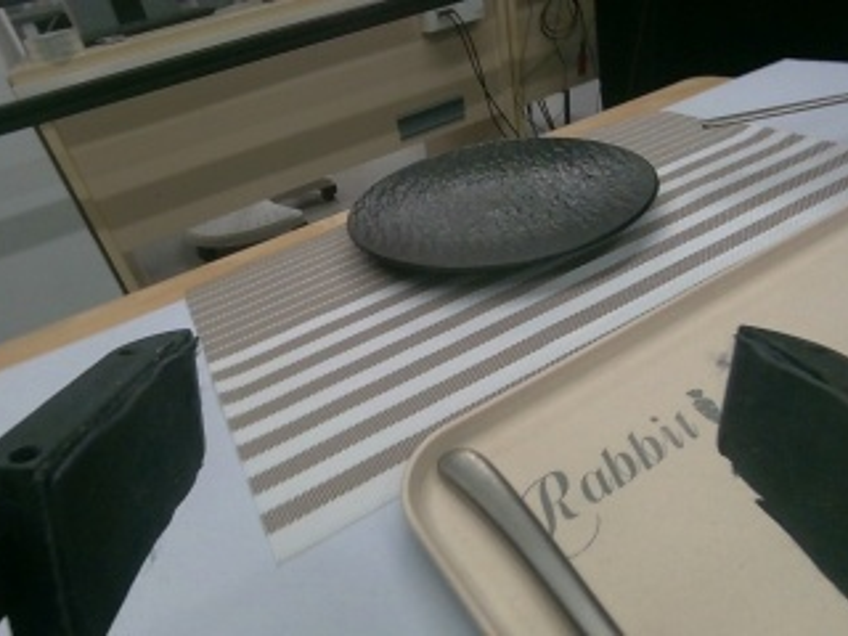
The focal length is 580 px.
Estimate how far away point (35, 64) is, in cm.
112.9
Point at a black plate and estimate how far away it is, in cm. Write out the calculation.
Location: (504, 205)
Edge pixels: (347, 221), (655, 187)
Size in pixels = sqrt((655 - 347)**2 + (221 - 187)**2) = 310 px
True size ~ 20.0 cm
Distance = focal length * true size / size in pixels = 580 * 20.0 / 310 = 37.4 cm
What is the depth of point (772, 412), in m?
0.082
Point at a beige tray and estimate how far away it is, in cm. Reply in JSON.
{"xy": [692, 565], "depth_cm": 17.6}
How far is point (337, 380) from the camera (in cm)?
29.2
